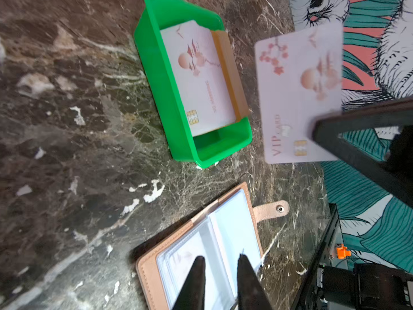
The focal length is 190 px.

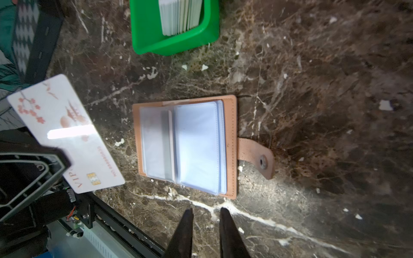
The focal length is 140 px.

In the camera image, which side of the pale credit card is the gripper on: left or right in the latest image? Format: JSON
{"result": "right"}
